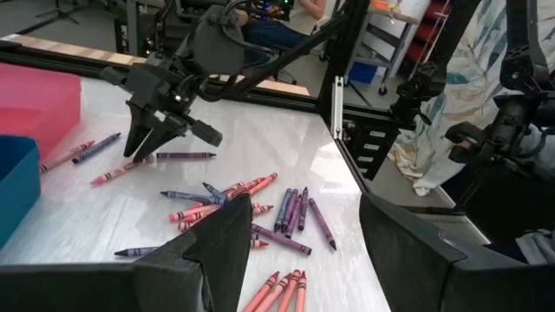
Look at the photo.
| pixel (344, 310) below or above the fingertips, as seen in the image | below |
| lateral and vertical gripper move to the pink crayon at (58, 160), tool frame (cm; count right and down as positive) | -31.7, 7.8 |
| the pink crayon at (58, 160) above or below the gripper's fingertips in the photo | above |
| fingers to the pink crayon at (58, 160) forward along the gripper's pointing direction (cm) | 26.3 |
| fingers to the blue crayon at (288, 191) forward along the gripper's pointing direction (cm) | 30.6 |
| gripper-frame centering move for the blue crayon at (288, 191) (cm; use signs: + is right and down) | 0.3, 14.6 |
